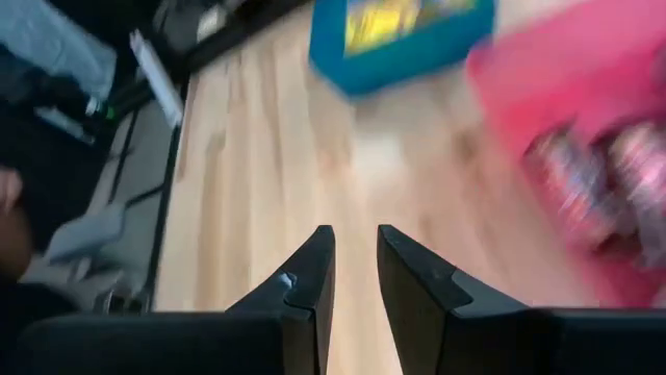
how far forward along the gripper's axis is the teal bin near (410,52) relative to the finger tips
Answer in a sentence. -> Looking down the gripper's axis, the fingertips are behind the teal bin by 25.7 centimetres.
Find the gripper displacement, left-right and up-down in the camera view, that aligns it with the teal bin. Answer in a sentence. -> The gripper is lined up with the teal bin once it moves 6.6 centimetres to the right and 6.2 centimetres up.
